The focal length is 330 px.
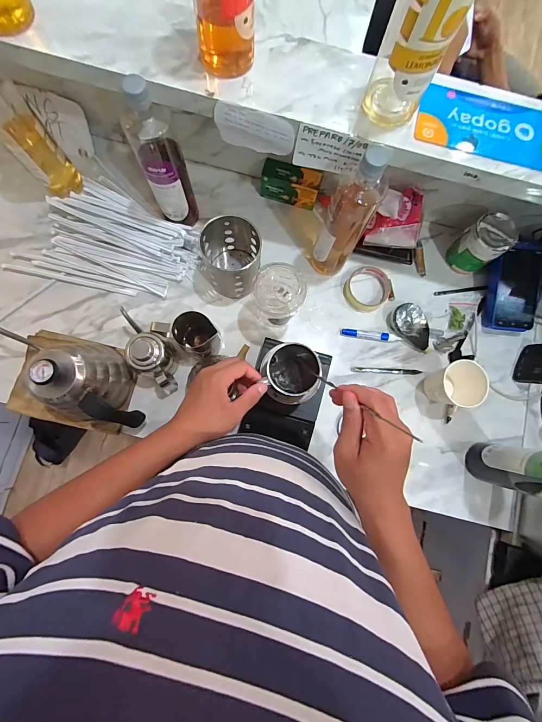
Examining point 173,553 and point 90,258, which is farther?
point 90,258

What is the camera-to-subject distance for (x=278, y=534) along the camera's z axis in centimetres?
26.3

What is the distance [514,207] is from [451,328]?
23.6 cm

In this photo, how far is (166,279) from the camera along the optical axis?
63.9 centimetres

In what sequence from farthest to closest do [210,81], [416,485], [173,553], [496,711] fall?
1. [416,485]
2. [210,81]
3. [496,711]
4. [173,553]

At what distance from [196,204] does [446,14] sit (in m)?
0.467

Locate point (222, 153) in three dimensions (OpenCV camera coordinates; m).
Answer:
(-0.097, -0.418, 0.660)

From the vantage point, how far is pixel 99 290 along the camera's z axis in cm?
63.1

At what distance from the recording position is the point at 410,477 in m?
0.605

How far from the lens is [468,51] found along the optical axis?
835 mm

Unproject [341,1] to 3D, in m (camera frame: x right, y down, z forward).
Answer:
(0.189, -0.967, 0.880)

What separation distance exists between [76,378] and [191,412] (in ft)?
0.647

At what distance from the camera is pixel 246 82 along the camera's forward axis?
1.401 ft

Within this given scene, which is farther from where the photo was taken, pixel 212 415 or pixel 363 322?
pixel 363 322

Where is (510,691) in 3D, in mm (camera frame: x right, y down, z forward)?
(207, 287, 284)

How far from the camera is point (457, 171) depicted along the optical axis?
1.434ft

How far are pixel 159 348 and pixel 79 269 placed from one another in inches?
10.34

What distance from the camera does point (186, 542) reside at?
0.230 m

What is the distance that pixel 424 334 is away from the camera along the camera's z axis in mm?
631

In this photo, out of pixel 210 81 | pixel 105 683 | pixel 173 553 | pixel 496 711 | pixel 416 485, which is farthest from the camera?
pixel 416 485

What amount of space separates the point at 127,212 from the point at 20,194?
224 millimetres

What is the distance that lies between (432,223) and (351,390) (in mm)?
535

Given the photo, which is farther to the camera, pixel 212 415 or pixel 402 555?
pixel 212 415
